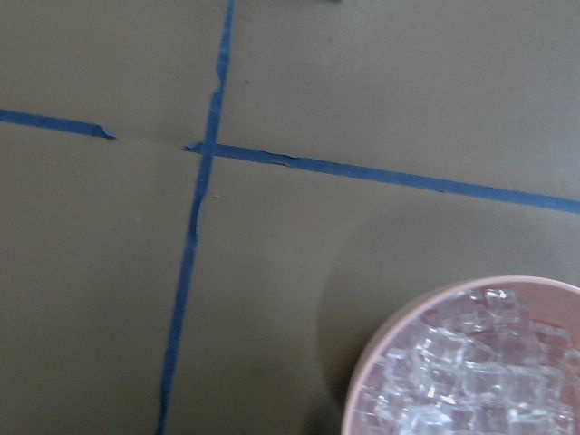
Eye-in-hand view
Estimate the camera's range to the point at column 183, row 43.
About 337 mm.
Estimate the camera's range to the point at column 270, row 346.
About 341 mm.
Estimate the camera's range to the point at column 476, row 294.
About 302 mm.
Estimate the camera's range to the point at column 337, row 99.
About 340 mm.
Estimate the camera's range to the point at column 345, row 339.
About 342 mm.
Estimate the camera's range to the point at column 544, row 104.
About 344 mm.
